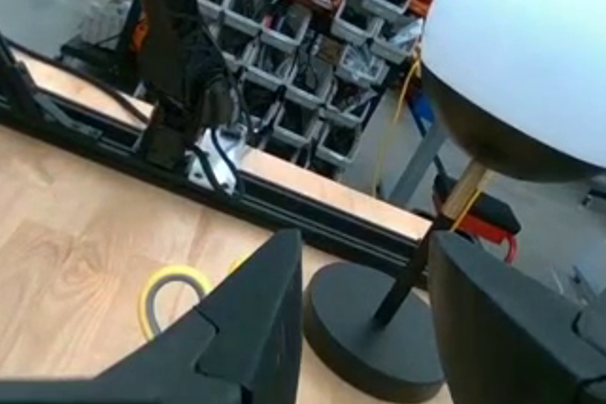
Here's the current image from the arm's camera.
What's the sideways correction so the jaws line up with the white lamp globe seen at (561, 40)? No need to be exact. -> 16 cm right
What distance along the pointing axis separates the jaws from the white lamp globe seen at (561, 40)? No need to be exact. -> 30 cm
